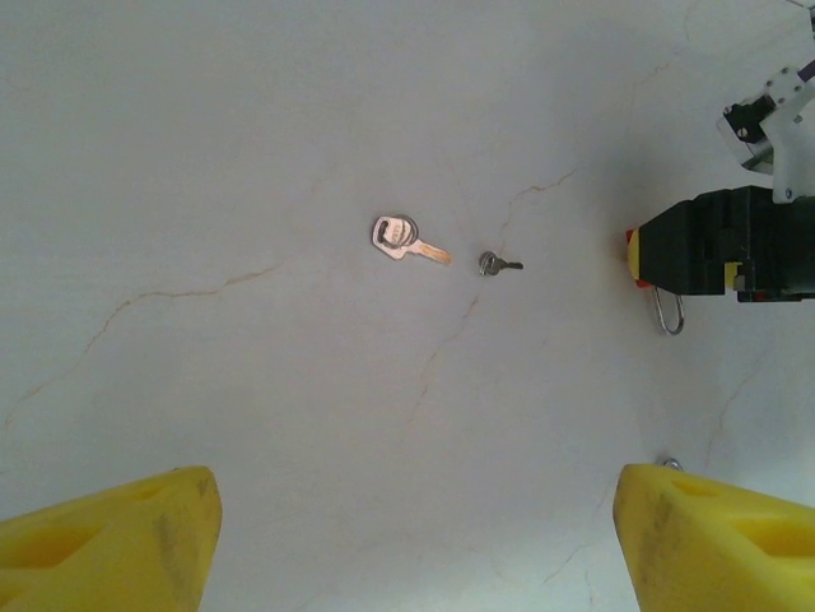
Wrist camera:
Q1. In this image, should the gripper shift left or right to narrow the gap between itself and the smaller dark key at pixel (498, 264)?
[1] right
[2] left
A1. 1

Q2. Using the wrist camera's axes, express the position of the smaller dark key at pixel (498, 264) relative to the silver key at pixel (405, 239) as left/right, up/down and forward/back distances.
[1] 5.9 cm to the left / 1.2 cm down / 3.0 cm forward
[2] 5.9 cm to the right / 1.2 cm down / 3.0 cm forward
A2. 2

